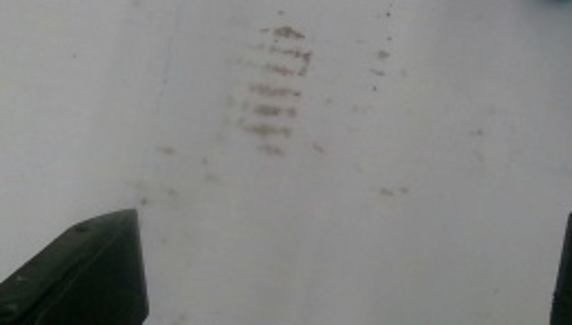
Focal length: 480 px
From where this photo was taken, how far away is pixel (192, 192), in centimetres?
~28 cm
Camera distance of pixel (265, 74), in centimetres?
~28 cm
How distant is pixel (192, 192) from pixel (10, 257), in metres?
~0.11 m
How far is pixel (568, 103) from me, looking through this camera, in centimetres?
~27 cm
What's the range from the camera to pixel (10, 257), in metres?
~0.28 m
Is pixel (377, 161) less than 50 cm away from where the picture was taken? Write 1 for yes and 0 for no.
1
